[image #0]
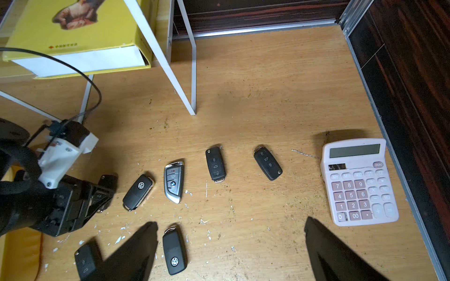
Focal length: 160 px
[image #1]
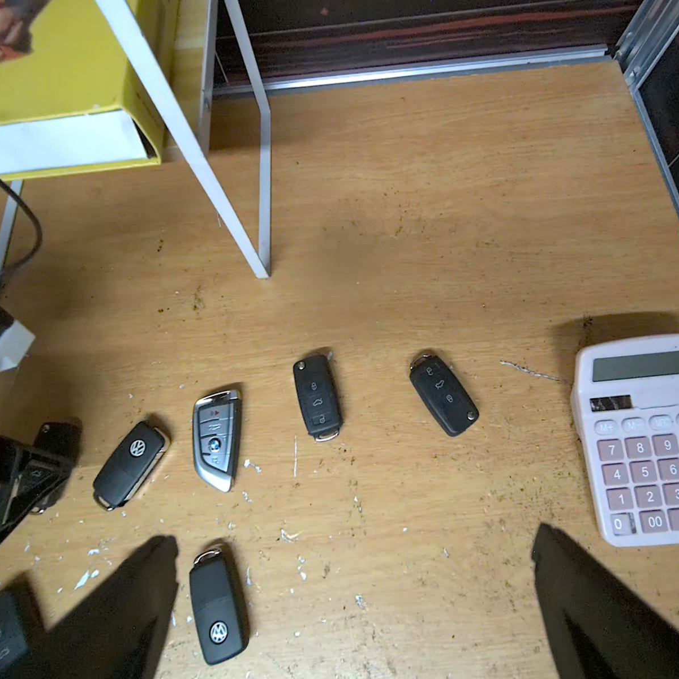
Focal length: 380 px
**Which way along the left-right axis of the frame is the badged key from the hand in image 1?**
left

